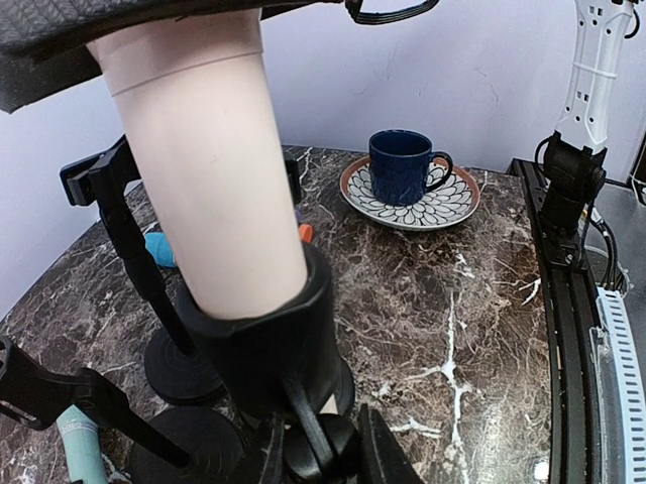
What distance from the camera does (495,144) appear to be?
60.6cm

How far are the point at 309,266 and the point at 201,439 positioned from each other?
24.1cm

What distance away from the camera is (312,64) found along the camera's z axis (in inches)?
24.95

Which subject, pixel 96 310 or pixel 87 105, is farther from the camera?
pixel 87 105

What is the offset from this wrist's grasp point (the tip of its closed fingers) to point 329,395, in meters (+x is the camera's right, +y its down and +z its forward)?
(0.002, -0.004, 0.014)

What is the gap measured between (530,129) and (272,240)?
2.225 feet

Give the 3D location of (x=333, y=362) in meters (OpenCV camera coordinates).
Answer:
(0.006, 0.037, 0.105)

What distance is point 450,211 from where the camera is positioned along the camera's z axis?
470mm

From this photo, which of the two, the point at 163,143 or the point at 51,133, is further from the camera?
the point at 51,133

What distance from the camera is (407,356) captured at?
1.043 ft

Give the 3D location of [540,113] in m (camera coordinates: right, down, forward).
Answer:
(0.429, -0.248, 0.530)

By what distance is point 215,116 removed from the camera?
0.06m

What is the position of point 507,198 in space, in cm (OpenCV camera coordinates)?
(31.5, -7.5, 50.5)

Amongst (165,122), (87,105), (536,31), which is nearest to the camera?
(165,122)

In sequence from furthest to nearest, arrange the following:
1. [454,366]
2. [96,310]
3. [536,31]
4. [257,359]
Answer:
[536,31], [96,310], [454,366], [257,359]

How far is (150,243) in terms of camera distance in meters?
0.42

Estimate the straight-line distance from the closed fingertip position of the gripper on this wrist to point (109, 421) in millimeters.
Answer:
138

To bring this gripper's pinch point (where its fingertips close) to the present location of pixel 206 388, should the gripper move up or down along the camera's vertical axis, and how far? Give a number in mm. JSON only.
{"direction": "down", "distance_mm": 79}

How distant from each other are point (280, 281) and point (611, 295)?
1.549 ft

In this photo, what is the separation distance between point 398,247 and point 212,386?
279 mm

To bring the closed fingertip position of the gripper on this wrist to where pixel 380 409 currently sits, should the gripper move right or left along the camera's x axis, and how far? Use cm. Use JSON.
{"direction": "right", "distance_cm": 5.5}

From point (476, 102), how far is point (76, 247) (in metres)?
0.76

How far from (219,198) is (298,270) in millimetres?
29

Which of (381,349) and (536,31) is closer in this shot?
(381,349)

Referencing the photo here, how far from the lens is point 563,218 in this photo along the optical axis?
1.304ft

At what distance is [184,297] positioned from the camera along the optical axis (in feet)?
0.30

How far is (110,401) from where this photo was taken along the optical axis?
0.493 feet
